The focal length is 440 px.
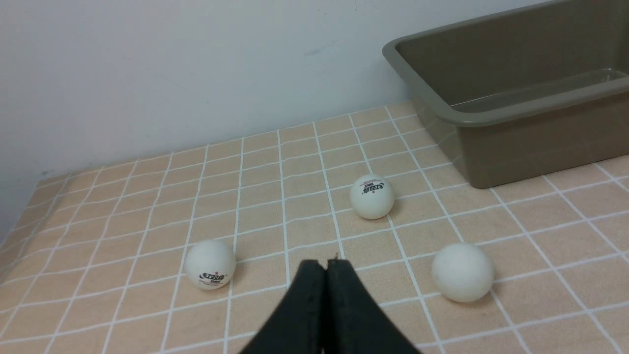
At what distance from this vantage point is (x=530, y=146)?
1.222ft

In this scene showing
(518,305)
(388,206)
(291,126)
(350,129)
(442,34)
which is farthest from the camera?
(291,126)

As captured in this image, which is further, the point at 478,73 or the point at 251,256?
the point at 478,73

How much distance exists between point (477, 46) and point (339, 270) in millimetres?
476

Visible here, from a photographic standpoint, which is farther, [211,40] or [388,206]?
[211,40]

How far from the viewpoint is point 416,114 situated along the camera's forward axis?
0.552 meters

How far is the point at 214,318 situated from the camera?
1.119ft

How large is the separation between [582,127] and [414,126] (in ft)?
0.636

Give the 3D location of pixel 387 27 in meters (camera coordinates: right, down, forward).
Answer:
(0.086, -0.187, 0.535)

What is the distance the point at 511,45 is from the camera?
1.674ft

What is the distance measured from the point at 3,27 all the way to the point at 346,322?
0.577 meters

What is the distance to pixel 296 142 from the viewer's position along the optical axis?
0.553 metres

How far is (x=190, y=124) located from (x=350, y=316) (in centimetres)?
53.9

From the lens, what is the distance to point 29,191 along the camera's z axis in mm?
590

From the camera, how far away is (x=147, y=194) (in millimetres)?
515

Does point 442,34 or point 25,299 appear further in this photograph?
point 442,34

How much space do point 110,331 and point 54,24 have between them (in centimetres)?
35.3

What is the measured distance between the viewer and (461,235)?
0.362 metres

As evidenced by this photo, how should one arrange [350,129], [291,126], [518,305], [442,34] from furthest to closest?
[291,126], [350,129], [442,34], [518,305]

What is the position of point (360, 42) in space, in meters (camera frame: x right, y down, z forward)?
(0.054, -0.172, 0.542)

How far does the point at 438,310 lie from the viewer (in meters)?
0.307

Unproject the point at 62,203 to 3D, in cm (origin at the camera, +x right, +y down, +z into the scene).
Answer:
(-30.4, 2.5, 53.4)

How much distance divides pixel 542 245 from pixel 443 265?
0.313 feet
